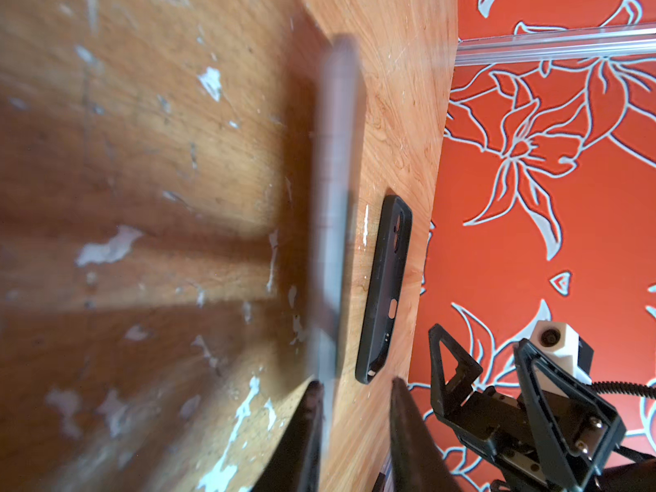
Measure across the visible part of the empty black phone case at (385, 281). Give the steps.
Real size ≈ 15.6 cm
Edges: (369, 382), (400, 197)
Apparent size = √((400 − 369)² + (382 − 197)²) = 188 px
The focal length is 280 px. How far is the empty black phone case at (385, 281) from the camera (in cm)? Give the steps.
Depth = focal length × real size / apparent size = 280 × 15.6 / 188 = 23.2 cm
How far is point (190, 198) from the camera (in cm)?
7.1
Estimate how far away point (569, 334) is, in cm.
27.7
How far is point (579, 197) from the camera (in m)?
0.534
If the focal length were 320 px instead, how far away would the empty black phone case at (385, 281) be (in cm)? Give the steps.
Depth = focal length × real size / apparent size = 320 × 15.6 / 188 = 26.6 cm
